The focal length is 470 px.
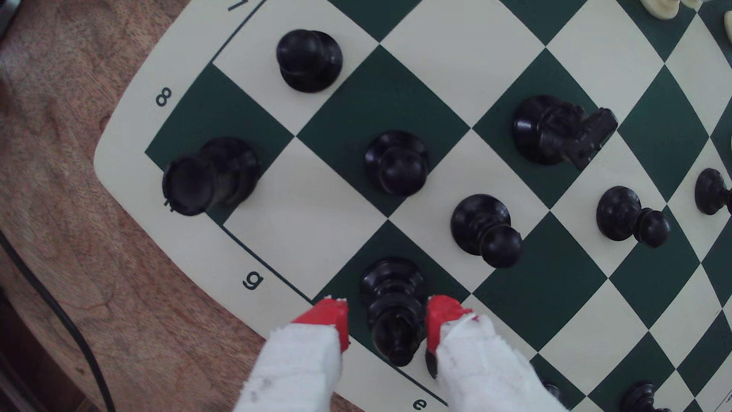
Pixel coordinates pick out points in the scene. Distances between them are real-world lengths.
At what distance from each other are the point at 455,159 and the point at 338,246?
1.72 inches

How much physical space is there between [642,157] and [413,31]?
0.291 ft

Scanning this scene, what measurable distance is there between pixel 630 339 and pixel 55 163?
0.766 ft

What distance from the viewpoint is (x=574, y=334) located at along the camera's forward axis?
0.505ft

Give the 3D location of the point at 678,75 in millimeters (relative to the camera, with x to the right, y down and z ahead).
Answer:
(109, -52, 133)

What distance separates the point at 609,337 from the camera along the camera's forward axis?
0.16 meters

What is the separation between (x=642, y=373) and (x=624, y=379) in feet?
0.03

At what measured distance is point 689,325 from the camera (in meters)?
0.16

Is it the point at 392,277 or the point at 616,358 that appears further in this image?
the point at 616,358

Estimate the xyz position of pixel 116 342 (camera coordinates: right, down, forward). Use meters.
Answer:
(-0.106, 0.050, 0.150)

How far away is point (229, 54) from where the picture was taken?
127 mm

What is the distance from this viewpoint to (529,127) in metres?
0.13

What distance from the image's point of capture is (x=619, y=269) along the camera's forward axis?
0.15m

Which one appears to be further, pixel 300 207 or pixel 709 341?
pixel 709 341

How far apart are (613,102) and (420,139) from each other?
0.221ft

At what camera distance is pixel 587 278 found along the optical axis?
0.489 feet

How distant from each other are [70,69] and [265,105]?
0.08m

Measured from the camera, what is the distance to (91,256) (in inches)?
5.59

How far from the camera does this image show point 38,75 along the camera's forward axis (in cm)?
12.4

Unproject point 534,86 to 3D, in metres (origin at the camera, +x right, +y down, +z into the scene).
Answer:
(0.046, -0.040, 0.133)

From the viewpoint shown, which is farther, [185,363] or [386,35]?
[185,363]
